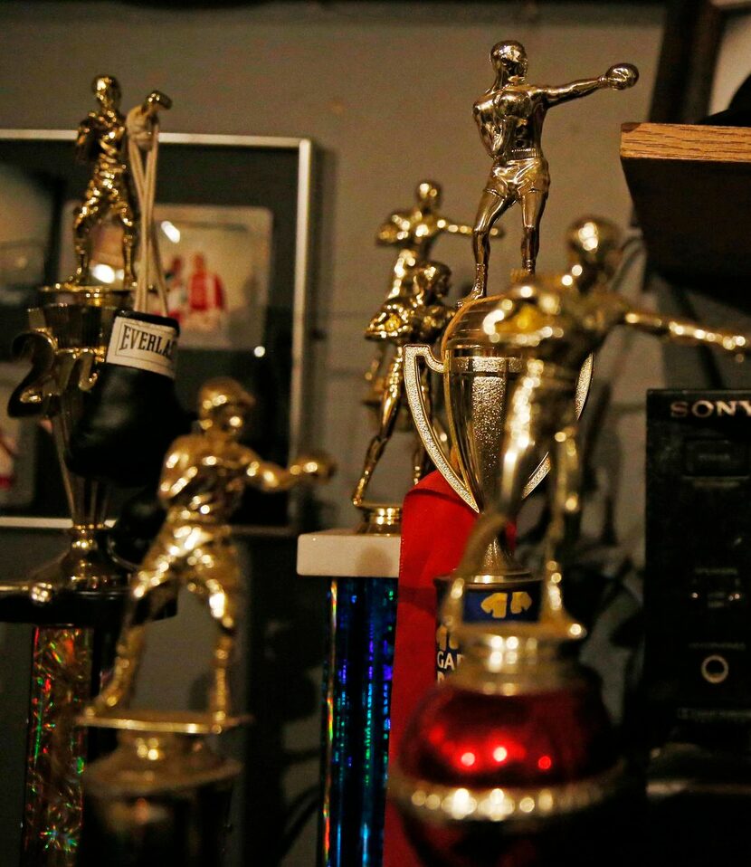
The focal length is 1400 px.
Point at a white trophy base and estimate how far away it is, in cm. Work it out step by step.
Position in the image: (348, 555)
Endpoints: (298, 552), (398, 557)
Span in pixels = √((398 − 298)² + (557 − 552)²) = 100 px
True span ≈ 5.2 cm
Distance from the camera = focal length × true span / span in pixels = 1400 × 5.2 / 100 = 72.8 cm
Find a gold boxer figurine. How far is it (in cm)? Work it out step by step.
Position in the image: (201, 534)
Endpoints: (109, 713), (247, 393)
Span in pixels = √((247 − 109)² + (713 − 393)²) = 348 px
True span ≈ 14.4 cm
Distance from the camera = focal length × true span / span in pixels = 1400 × 14.4 / 348 = 57.9 cm
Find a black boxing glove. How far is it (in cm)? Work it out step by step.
Position in the image: (130, 404)
Endpoints: (110, 482), (154, 314)
Span in pixels = √((154 − 110)² + (482 − 314)²) = 174 px
True span ≈ 8.4 cm
Distance from the camera = focal length × true span / span in pixels = 1400 × 8.4 / 174 = 67.6 cm
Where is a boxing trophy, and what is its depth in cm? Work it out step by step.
Position in the image: (199, 560)
Endpoints: (137, 861), (235, 383)
Span in pixels = √((235 − 137)² + (861 − 383)²) = 488 px
True span ≈ 19.8 cm
Distance from the camera = focal length × true span / span in pixels = 1400 × 19.8 / 488 = 56.8 cm
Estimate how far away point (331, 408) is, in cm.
89.2
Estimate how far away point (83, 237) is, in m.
0.763
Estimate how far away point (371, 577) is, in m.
0.728
